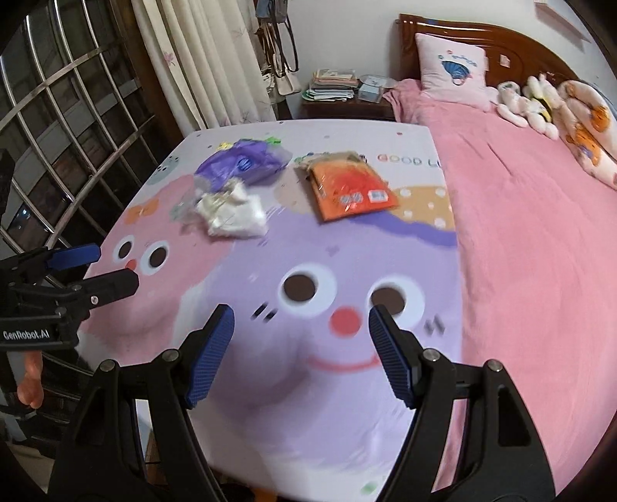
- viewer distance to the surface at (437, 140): 63cm
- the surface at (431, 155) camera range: 39cm
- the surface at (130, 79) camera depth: 56cm
